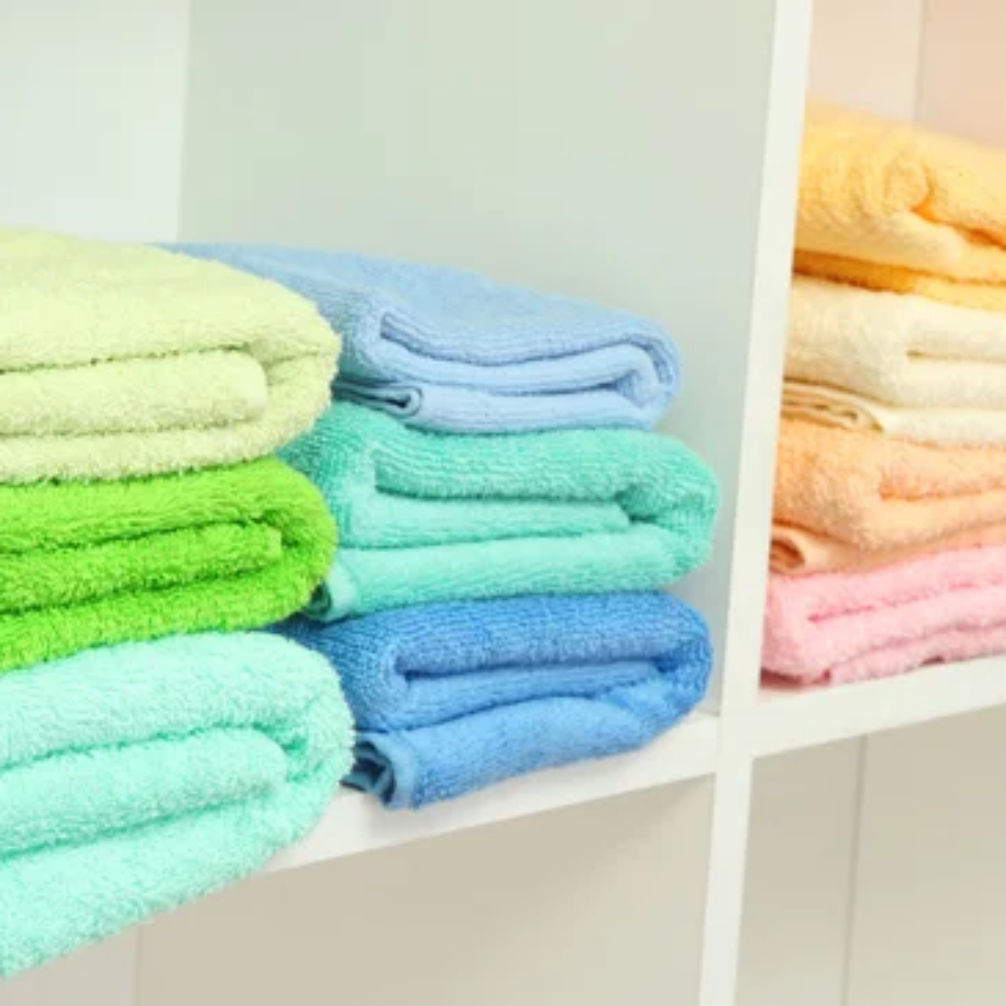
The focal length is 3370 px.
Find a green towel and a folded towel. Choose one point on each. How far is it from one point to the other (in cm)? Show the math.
Green towel: pixel (500, 511), depth ≈ 176.8 cm
Folded towel: pixel (469, 345), depth ≈ 174.4 cm
Gap in the image plane ≈ 8.7 cm
Depth gap = 176.8 − 174.4 = 2.4 cm
Total distance = √(gap in the image plane² + depth gap²) = √(8.7² + 2.4²) = 9.0 cm
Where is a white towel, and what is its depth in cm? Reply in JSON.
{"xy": [979, 370], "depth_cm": 201.7}
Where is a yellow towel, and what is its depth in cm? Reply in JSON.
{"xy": [982, 224], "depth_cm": 197.0}
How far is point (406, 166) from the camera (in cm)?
205.2
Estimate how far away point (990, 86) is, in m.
2.645
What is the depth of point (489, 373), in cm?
175.6
